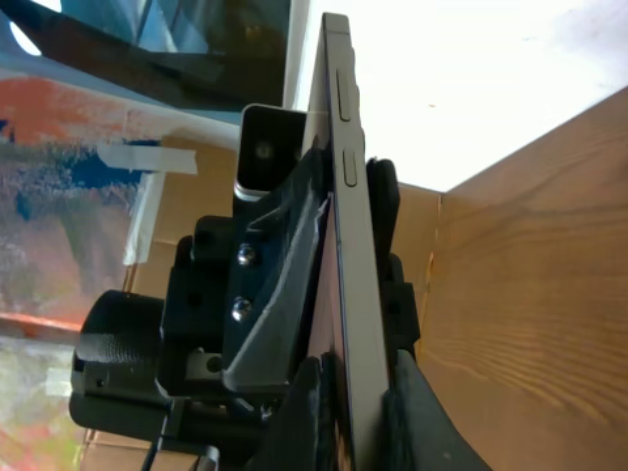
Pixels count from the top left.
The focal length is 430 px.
Camera distance of the spot at pixel (113,39)? Write numbers in words. Answer: Seventy-one centimetres
How do the spot at pixel (387,102) and the spot at pixel (33,21) compare, which is closer to the camera? Answer: The spot at pixel (387,102)
If I'm looking through this camera, how far away is the spot at pixel (191,304)? Write numbers in words. Answer: Seventeen centimetres
Could you estimate how far the spot at pixel (134,50) is from the camera? Write numbers in words. Answer: Seventy-two centimetres
Along the viewing direction, how far away is the spot at pixel (118,131)? Write numbers in words. Answer: Eighty-six centimetres
